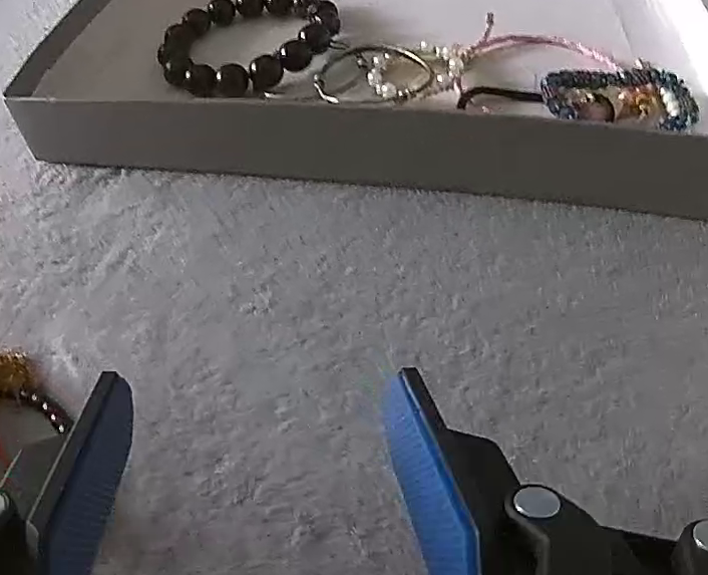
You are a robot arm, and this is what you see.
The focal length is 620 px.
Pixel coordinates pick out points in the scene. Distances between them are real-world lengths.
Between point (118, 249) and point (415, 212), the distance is 4.0 in.
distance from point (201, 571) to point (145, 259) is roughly 4.2 in
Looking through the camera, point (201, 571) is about 5.4 in away.
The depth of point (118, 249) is 8.0 in.
